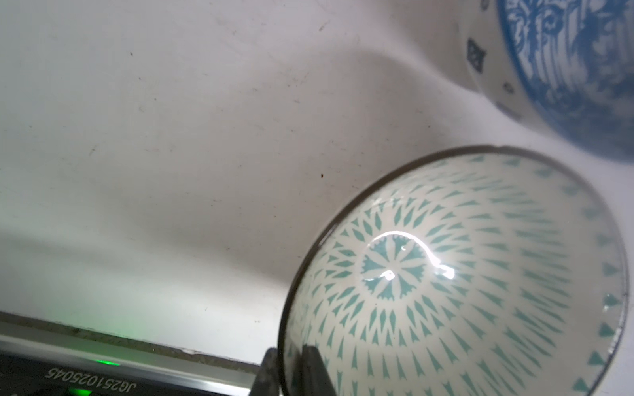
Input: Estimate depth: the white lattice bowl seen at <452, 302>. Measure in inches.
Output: 5.3in
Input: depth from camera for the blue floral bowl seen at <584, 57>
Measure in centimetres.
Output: 12.7cm
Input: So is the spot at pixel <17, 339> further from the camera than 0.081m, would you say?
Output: Yes
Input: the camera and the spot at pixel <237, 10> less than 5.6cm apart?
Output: No
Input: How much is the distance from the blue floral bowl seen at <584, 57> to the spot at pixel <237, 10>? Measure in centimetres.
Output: 15.0cm
